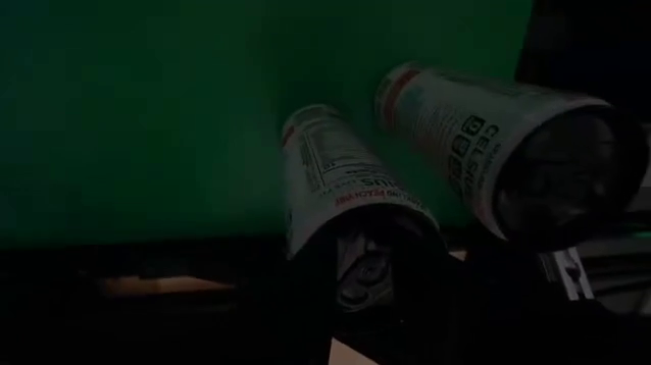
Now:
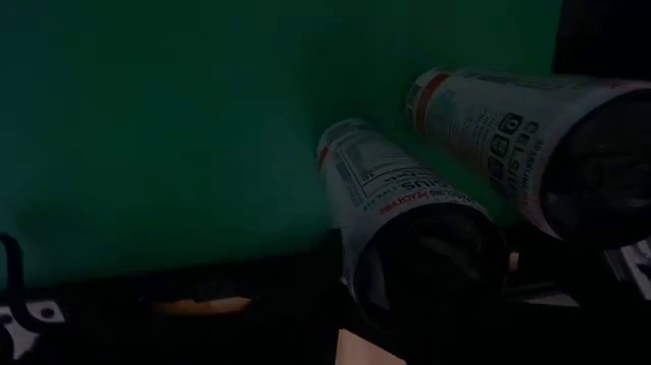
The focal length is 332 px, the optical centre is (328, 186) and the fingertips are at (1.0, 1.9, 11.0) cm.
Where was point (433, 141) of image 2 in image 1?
[398, 136]
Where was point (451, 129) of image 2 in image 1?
[416, 126]
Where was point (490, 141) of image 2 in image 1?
[452, 140]
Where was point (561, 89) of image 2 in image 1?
[523, 97]
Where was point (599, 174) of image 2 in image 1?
[546, 182]
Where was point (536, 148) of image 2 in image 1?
[494, 151]
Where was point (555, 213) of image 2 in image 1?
[503, 215]
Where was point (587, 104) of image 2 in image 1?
[543, 114]
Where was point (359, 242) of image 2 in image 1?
[310, 226]
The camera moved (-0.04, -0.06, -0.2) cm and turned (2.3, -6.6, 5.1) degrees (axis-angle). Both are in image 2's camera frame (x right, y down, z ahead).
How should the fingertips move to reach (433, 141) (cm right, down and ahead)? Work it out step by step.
Match in image 1: (398, 136)
Lens distortion: small
Corrected for the turn = (398, 136) rotated by (-2.3, 6.6, -5.1) degrees = (434, 140)
Parallax in x = 434 - 433 = 1 px, too small to triangulate
Depth: about 19.7 cm
Right of the camera = (x - centre x) * depth / focal length = (433 - 328) * 19.7 / 332 = 6.2 cm
Down from the camera = (y - centre y) * depth / focal length = (141 - 186) * 19.7 / 332 = -2.7 cm
Offset = (right, down, depth) - fingertips = (6.2, -2.7, 19.7) - (1.0, 1.9, 11.0) = (5.2, -4.6, 8.7) cm
Would closing now pinch that exact spot? no
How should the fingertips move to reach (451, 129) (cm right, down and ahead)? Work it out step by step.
Match in image 1: (416, 126)
Lens distortion: small
Corrected for the turn = (416, 126) rotated by (-2.3, 6.6, -5.1) degrees = (452, 128)
Parallax in x = 452 - 451 = 1 px, too small to triangulate
Depth: about 16.5 cm
Right of the camera = (x - centre x) * depth / focal length = (451 - 328) * 16.5 / 332 = 6.1 cm
Down from the camera = (y - centre y) * depth / focal length = (129 - 186) * 16.5 / 332 = -2.8 cm
Offset = (right, down, depth) - fingertips = (6.1, -2.8, 16.5) - (1.0, 1.9, 11.0) = (5.1, -4.7, 5.5) cm
Would closing now pinch that exact spot? no
